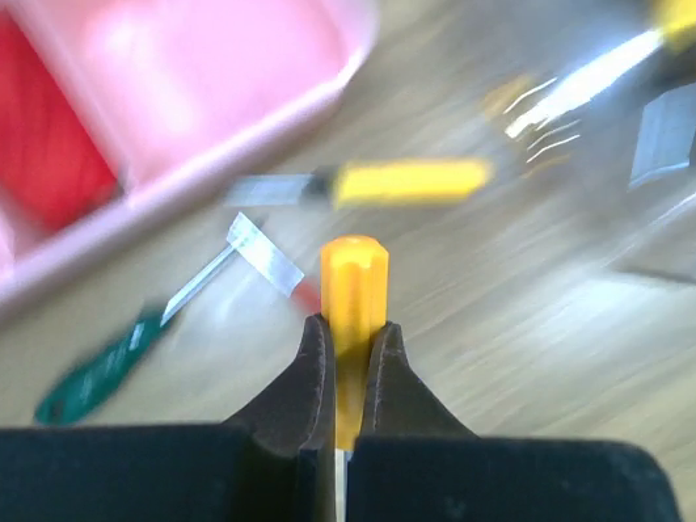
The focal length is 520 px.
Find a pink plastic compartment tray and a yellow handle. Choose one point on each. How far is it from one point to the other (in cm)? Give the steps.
Pink plastic compartment tray: at (192, 58), depth ≈ 28.5 cm
Yellow handle: at (410, 180), depth ≈ 28.7 cm
Gap across the image ≈ 14.0 cm
Depth gap = 28.7 - 28.5 = 0.2 cm
Distance = √(gap across the image² + depth gap²) = √(14.0² + 0.2²) = 14.0 cm
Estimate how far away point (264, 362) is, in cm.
30.1
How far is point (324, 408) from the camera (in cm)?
8.6
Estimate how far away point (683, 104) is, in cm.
31.5
